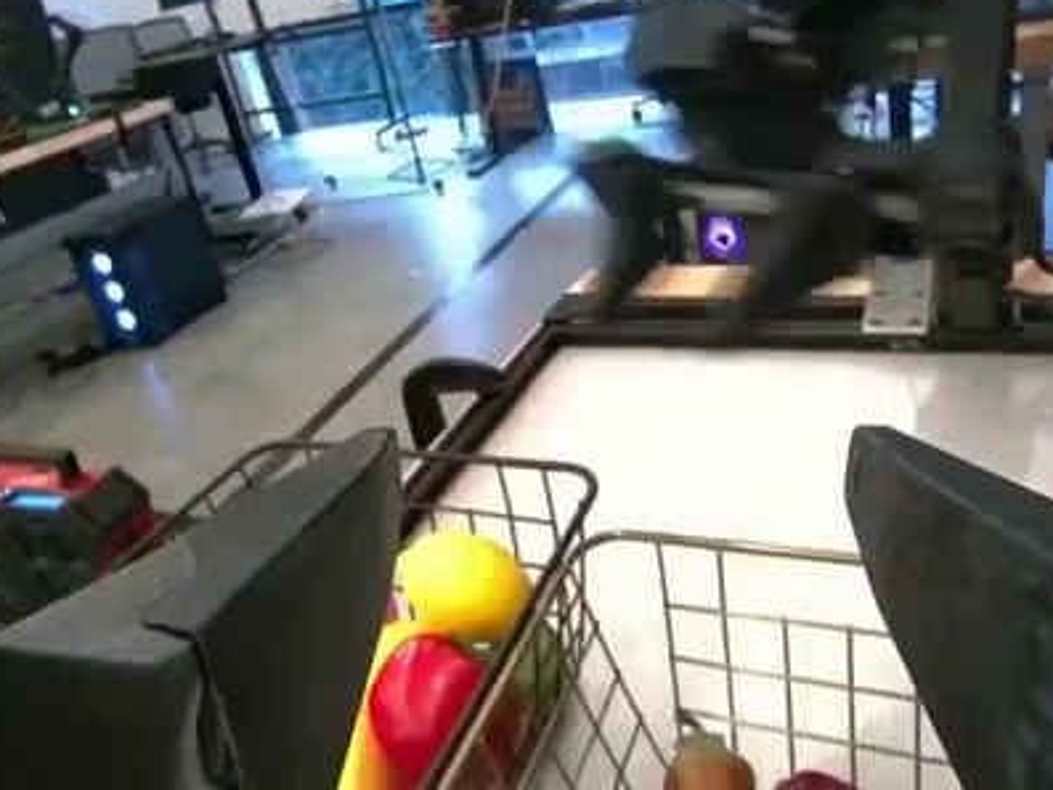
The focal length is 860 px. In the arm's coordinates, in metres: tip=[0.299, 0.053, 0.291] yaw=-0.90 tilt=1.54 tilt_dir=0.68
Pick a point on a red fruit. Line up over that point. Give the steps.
Red fruit: at (425, 682)
Spot straight below the gripper: below the picture
Offset right in the picture ≈ -0.101 m
Offset up in the picture ≈ 0.191 m
Picture right, in the arm's axes = (cos(yaw), sin(yaw)) = (cos(-0.90), sin(-0.90)) = (0.622, -0.783)
Picture up, in the arm's axes = (-sin(yaw), cos(yaw)) = (0.783, 0.622)
Move = offset right × picture right + offset up × picture up = -0.101 × (0.622, -0.783) + 0.191 × (0.783, 0.622) = (0.087, 0.198) m
New position = tip + move = (0.299, 0.053) + (0.087, 0.198) = (0.386, 0.251) m
Length of the move = √(0.087² + 0.198²) = 0.216 m
Lined up before moving (within 0.02 m)? 0.216 ≥ 0.02, so no
